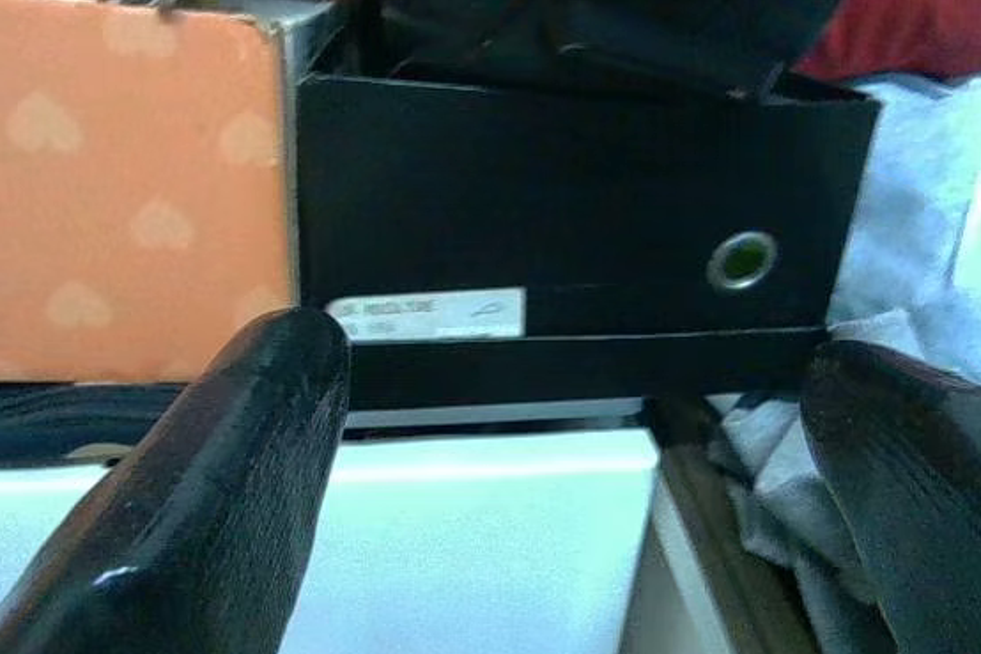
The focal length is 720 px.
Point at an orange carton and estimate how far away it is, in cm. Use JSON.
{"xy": [121, 186], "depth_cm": 23.0}
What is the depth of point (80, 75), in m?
0.21
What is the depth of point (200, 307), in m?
0.25
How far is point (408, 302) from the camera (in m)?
0.28
